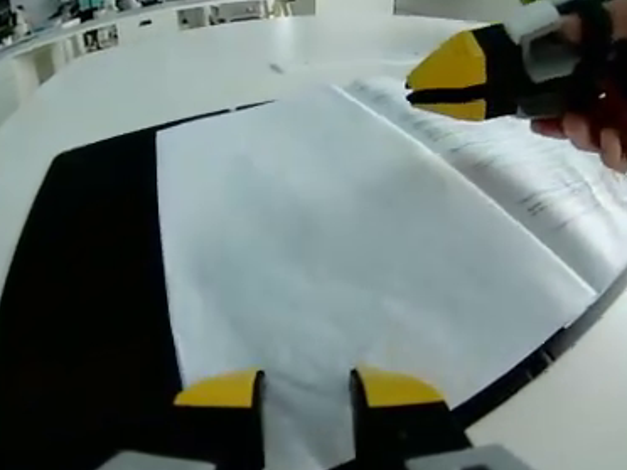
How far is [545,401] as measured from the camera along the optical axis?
11.0cm

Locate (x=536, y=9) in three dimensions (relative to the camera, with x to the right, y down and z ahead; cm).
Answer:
(12.2, -11.8, 13.4)

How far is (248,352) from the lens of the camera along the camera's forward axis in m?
0.13

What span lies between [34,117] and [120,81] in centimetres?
15.0

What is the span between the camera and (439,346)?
5.16 inches

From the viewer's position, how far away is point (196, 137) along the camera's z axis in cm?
27.7

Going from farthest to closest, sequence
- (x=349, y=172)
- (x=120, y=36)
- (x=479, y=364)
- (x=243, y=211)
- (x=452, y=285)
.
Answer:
(x=120, y=36) → (x=349, y=172) → (x=243, y=211) → (x=452, y=285) → (x=479, y=364)

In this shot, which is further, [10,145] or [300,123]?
[10,145]

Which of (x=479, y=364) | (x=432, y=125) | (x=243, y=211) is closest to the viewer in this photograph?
(x=479, y=364)

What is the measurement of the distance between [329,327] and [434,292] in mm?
49

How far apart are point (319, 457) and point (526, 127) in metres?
0.32

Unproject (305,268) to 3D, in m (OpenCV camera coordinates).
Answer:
(-0.004, 0.016, 0.167)

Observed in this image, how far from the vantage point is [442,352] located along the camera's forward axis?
0.13 metres

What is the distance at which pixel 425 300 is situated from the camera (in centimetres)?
14.8

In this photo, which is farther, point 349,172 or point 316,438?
point 349,172

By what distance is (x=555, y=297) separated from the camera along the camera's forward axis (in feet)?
0.46

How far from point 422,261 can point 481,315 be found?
0.130ft

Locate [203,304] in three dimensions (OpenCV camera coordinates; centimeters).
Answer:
(-4.9, 3.1, 15.2)

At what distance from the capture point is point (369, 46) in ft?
1.83

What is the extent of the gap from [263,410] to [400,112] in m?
0.26

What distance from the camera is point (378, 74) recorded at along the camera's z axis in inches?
16.32

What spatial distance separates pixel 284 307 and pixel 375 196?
90mm
